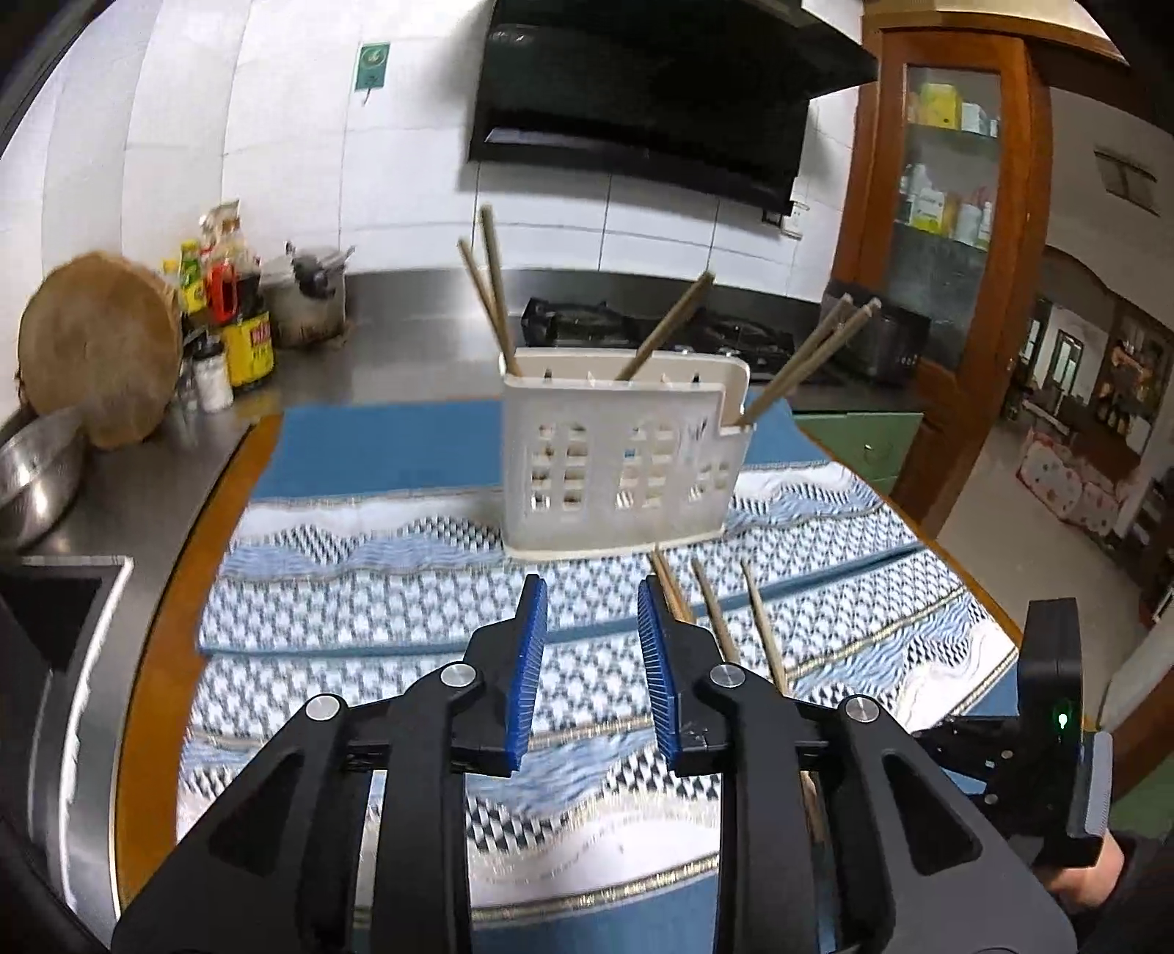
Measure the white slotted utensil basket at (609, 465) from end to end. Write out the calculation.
Real size: about 15.7 cm
Opposite edges: (627, 350), (627, 551)
Size in the image = 551 - 350 = 201 px
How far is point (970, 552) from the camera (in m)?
1.189
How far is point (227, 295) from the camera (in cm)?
49.7
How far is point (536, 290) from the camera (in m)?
1.052
